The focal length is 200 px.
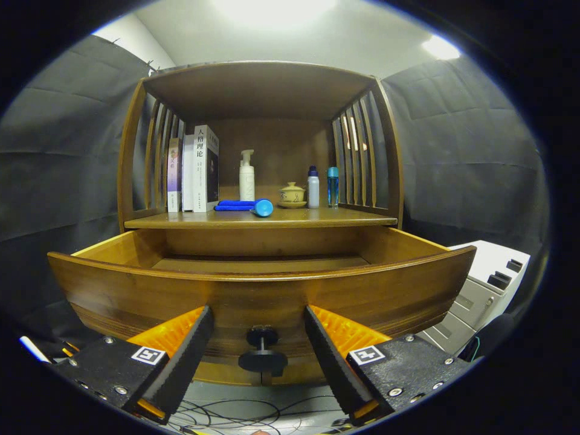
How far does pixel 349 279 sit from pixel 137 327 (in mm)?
214

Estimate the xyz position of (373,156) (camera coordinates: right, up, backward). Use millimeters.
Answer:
(201, 163, -420)

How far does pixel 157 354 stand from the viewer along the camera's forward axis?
0.172 feet

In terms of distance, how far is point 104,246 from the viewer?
193 millimetres

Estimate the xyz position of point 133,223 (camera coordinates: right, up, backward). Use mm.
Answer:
(-278, -9, -275)

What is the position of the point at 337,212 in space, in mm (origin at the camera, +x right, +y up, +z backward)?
(111, 13, -455)

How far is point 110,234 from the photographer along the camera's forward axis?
62.8 cm

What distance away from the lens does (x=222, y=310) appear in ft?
0.447

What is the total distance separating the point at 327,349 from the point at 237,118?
0.735 metres

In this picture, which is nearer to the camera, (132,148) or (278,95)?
(132,148)

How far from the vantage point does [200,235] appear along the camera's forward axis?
1.371 feet

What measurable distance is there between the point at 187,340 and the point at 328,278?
0.112 metres

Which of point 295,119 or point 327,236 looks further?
point 295,119

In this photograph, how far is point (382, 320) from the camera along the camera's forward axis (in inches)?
6.45

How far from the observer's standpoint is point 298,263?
1.340ft

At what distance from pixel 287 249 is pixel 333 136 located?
0.477 metres

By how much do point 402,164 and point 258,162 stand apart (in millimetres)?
456

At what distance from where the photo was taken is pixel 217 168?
587mm

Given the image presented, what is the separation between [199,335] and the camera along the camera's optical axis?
0.096 m

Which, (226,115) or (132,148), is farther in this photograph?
(226,115)

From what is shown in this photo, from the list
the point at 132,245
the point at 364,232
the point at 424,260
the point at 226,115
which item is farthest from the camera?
the point at 226,115

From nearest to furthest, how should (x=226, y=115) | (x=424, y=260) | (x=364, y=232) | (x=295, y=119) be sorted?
(x=424, y=260) → (x=364, y=232) → (x=226, y=115) → (x=295, y=119)

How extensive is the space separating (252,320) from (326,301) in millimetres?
64
